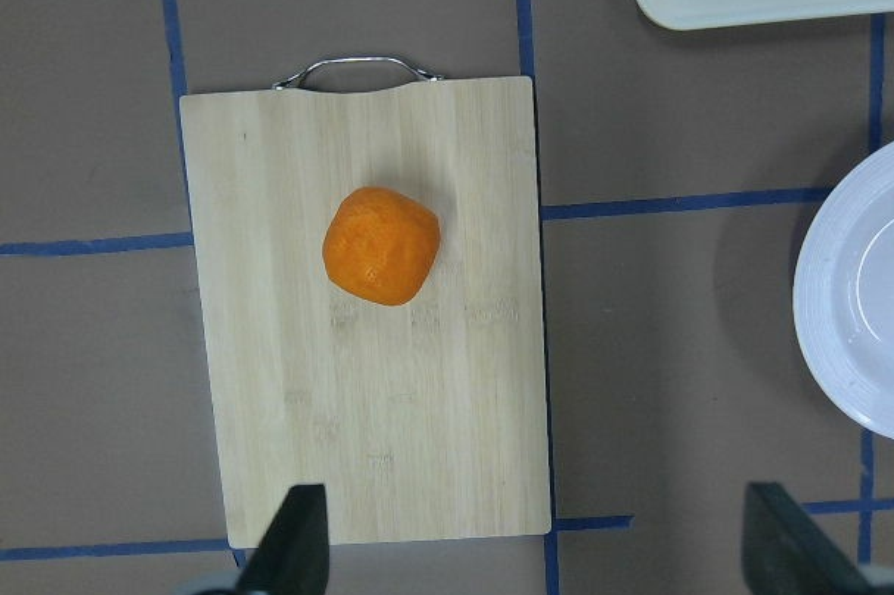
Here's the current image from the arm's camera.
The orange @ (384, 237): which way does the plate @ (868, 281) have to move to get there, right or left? left
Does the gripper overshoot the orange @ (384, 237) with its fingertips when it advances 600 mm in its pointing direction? Yes.
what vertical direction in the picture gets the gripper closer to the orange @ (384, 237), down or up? up
